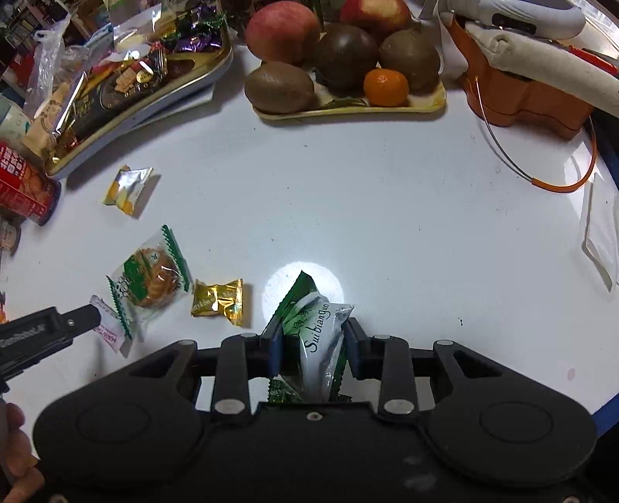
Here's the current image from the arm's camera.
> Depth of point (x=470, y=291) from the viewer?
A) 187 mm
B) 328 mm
A)
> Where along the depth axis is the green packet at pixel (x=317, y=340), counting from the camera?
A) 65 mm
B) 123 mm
B)
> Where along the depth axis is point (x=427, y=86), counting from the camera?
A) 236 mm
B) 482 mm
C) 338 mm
A)
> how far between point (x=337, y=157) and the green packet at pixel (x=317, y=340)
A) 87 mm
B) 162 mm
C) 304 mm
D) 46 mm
B)
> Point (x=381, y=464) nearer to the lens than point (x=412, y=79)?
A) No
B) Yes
B)
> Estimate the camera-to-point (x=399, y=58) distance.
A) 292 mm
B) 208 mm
B)
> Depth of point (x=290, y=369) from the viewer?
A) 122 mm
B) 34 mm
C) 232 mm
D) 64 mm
A)
